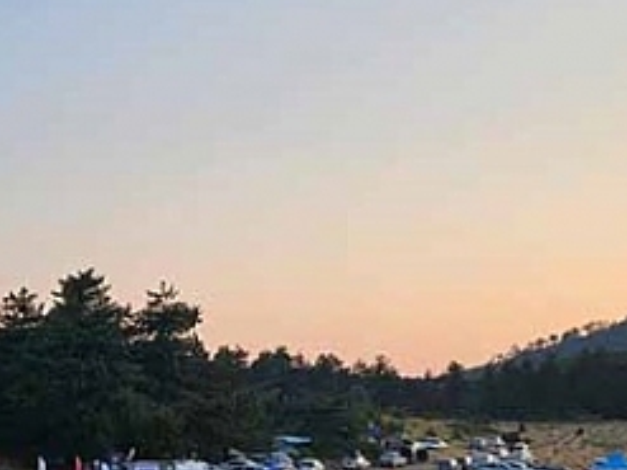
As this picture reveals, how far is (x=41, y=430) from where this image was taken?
76505 mm

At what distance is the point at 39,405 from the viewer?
2959 inches

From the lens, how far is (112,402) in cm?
7554

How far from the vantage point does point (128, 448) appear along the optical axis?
75614mm

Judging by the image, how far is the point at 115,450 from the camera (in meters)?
75.0
